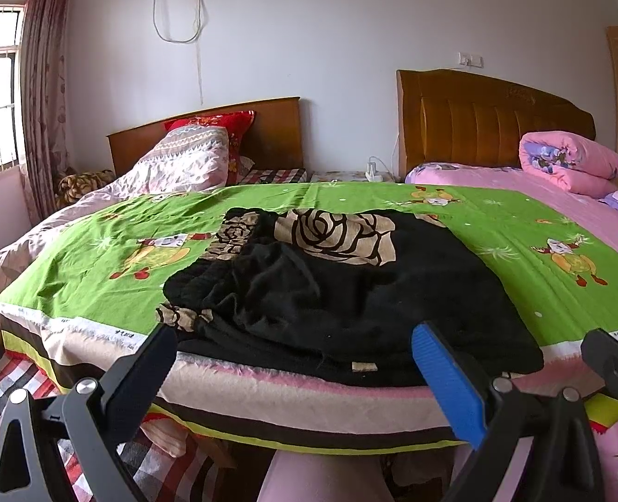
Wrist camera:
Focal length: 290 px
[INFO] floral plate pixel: no floral plate visible
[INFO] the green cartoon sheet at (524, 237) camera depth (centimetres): 34.7
